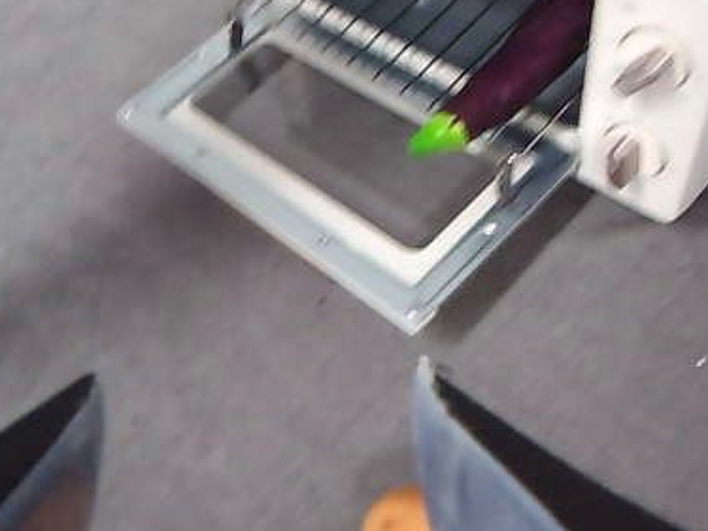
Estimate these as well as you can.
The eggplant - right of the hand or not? yes
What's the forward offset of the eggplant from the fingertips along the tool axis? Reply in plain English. 38.6 cm from the fingertips.
